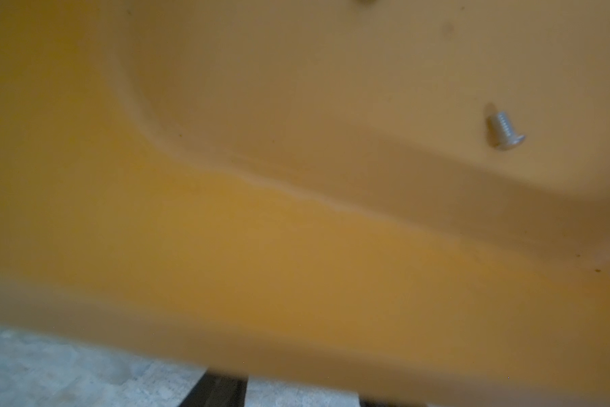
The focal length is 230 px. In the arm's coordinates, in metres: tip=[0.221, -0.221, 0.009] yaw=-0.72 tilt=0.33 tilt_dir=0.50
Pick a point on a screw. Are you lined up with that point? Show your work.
Screw: at (508, 139)
Where the gripper would land: (304, 342)
Error right in the picture ≈ 0.074 m
Error up in the picture ≈ 0.076 m
Picture right, in the arm's axes = (cos(yaw), sin(yaw)) = (cos(-0.72), sin(-0.72)) = (0.752, -0.659)
Picture up, in the arm's axes = (-sin(yaw), cos(yaw)) = (0.659, 0.752)
Move = error right * picture right + error up * picture up = 0.074 * (0.752, -0.659) + 0.076 * (0.659, 0.752) = (0.106, 0.008) m
New position = tip + move = (0.221, -0.221) + (0.106, 0.008) = (0.327, -0.213) m
Length of the move = sqrt(0.106^2 + 0.008^2) = 0.106 m
Lined up (within 0.02 m)? 0.106 >= 0.02, so no
